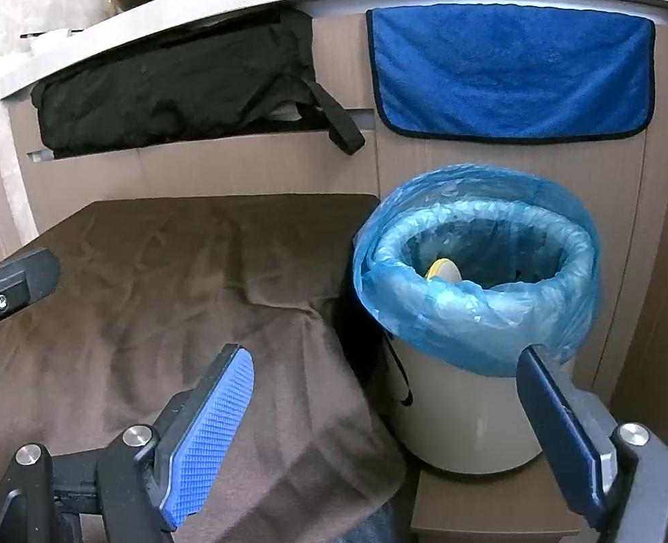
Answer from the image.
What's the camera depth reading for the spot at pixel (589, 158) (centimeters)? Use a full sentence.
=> The range from the camera to the spot at pixel (589, 158) is 44.5 centimetres.
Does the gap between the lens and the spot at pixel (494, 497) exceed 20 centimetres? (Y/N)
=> Y
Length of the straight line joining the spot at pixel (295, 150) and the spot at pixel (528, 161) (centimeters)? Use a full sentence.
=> The Euclidean distance from the spot at pixel (295, 150) to the spot at pixel (528, 161) measures 32.1 centimetres.
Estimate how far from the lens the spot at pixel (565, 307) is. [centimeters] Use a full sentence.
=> The spot at pixel (565, 307) has a depth from the camera of 31.7 centimetres.
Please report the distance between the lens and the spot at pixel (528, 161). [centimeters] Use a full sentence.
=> Looking through the camera, the spot at pixel (528, 161) is about 47.7 centimetres away.
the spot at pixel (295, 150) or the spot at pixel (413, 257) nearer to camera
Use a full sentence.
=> Checking the spot at pixel (295, 150) against the spot at pixel (413, 257), the one with less depth is the spot at pixel (413, 257).
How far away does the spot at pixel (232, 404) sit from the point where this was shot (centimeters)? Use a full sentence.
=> The distance between the lens and the spot at pixel (232, 404) is 10.5 centimetres.
